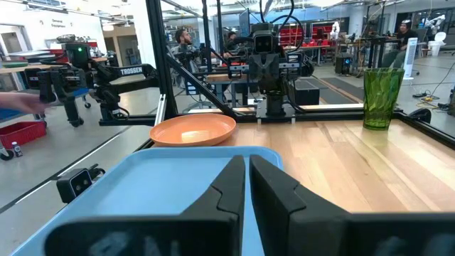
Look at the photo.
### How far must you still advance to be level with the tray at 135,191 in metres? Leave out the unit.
0.269

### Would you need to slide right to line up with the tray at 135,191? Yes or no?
No.

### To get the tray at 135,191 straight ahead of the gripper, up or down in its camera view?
down

